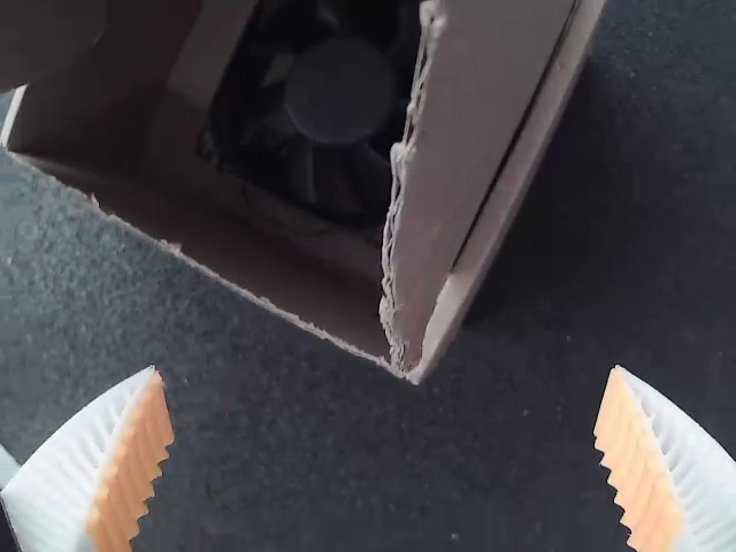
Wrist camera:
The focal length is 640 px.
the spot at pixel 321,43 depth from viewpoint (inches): 8.5
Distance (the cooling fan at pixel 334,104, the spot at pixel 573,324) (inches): 4.8
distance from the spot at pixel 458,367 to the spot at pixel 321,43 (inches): 5.4
